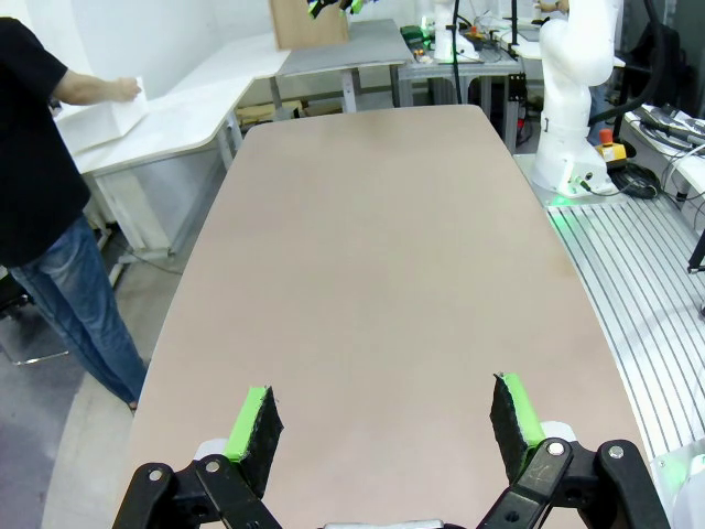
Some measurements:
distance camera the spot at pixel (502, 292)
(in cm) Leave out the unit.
51.3

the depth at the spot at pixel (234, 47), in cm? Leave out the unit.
254.2

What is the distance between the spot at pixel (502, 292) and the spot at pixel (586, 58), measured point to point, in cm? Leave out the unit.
49.4

